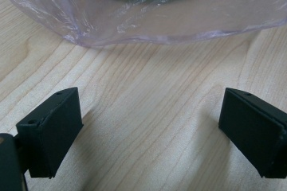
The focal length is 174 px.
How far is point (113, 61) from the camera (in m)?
0.121
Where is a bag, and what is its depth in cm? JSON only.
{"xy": [155, 24], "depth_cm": 13.7}
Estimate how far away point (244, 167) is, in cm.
9.1
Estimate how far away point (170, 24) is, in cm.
13.7
